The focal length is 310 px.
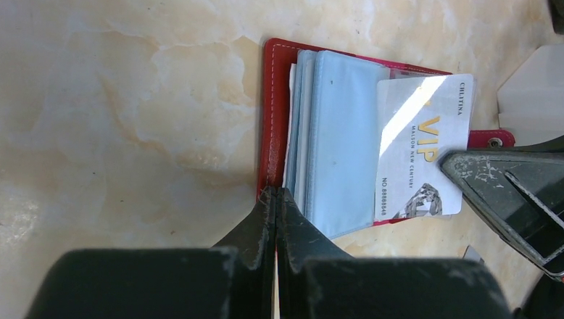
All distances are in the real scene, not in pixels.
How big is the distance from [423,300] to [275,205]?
0.09m

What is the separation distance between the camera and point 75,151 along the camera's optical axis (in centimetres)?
10.6

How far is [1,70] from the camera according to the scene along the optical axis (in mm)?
92

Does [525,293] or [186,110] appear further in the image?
[525,293]

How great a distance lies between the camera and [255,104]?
145mm

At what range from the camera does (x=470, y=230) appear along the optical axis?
11.78 inches

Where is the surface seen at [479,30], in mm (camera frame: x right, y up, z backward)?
(161, 106, -254)

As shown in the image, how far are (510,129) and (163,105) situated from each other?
1.019 feet

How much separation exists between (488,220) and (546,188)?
0.04m

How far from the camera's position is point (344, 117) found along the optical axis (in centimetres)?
15.6

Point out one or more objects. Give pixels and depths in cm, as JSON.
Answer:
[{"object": "white VIP credit card", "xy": [417, 147], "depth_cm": 18.3}]

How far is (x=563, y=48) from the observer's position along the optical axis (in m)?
0.30

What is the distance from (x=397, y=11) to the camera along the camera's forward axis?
19.2cm

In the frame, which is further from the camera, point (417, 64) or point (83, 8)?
point (417, 64)

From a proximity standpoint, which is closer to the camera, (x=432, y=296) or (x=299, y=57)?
(x=432, y=296)

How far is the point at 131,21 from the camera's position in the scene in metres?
0.11

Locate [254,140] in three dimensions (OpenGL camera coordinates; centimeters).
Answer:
(-1.3, 0.9, -14.7)
